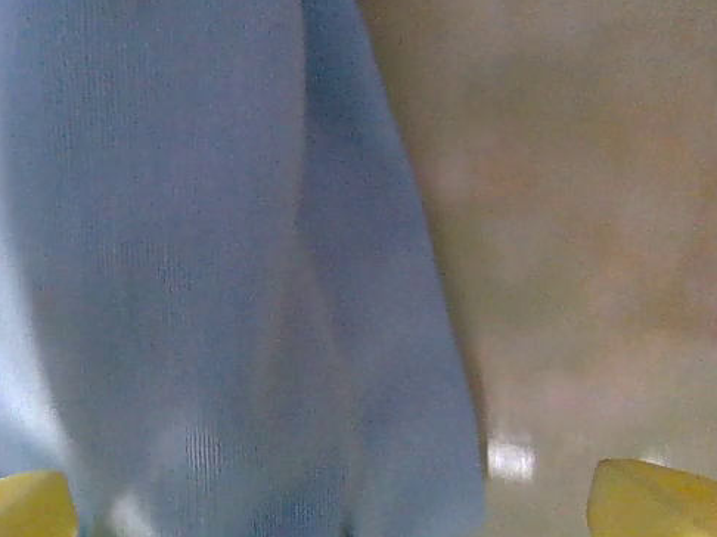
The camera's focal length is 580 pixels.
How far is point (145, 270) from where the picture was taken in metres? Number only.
0.116
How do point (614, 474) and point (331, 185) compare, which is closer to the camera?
point (614, 474)
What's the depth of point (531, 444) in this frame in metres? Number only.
0.132
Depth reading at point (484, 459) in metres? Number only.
0.136
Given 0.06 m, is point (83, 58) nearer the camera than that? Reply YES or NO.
NO
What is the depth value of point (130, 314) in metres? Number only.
0.117
